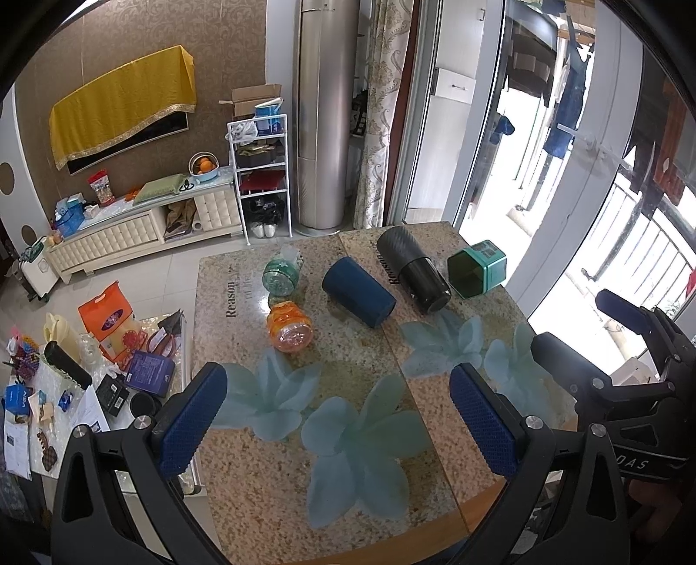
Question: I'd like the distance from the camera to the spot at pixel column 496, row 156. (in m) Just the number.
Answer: 1.40

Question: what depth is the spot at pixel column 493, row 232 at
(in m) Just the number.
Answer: 2.02

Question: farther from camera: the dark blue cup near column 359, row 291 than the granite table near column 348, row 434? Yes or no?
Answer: Yes.

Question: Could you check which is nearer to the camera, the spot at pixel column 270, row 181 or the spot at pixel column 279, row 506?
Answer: spot at pixel column 279, row 506

